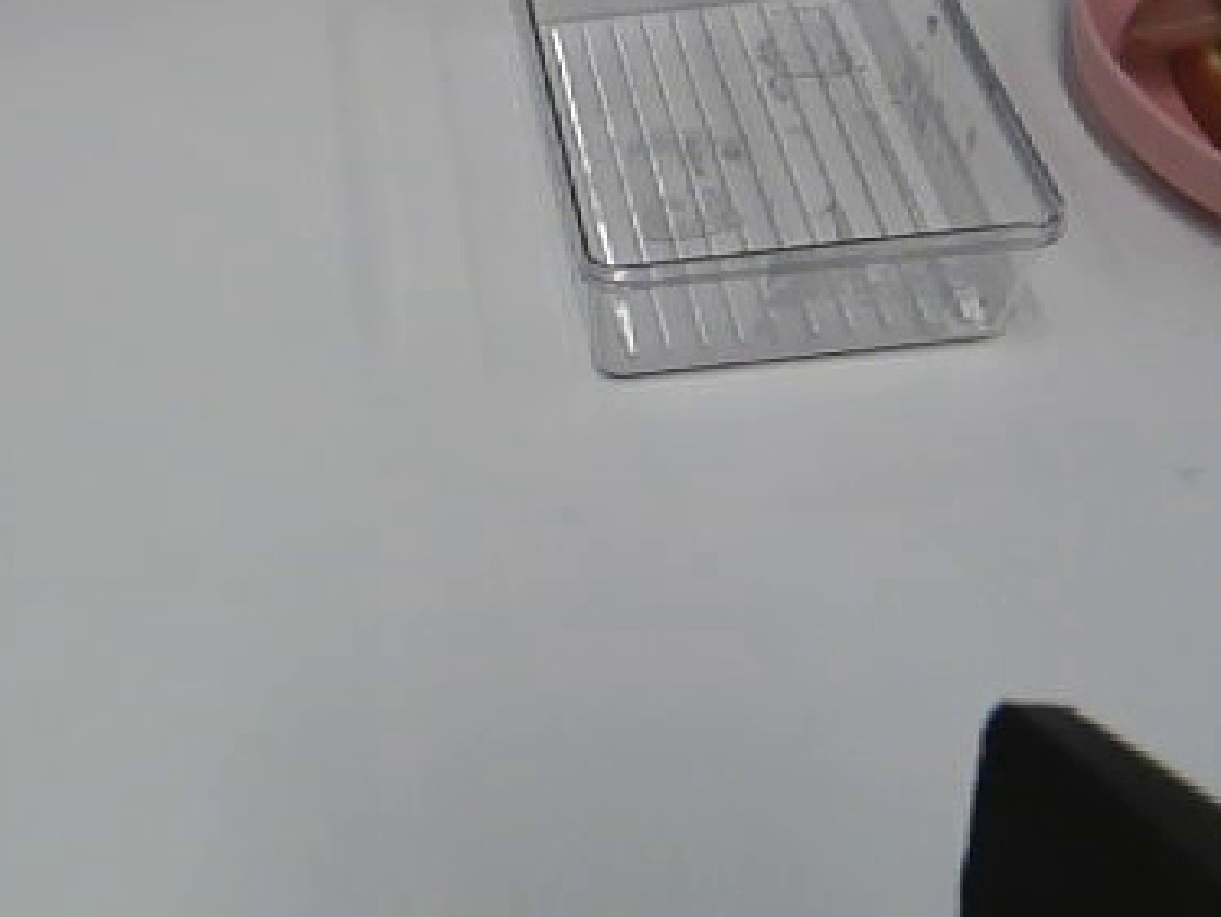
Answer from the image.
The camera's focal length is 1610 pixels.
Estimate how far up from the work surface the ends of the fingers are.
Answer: 24.6 cm
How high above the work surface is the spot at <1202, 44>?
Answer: 2.4 cm
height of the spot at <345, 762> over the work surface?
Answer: 0.0 cm
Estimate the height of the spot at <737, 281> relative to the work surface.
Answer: 3.3 cm
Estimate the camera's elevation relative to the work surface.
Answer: 35.9 cm
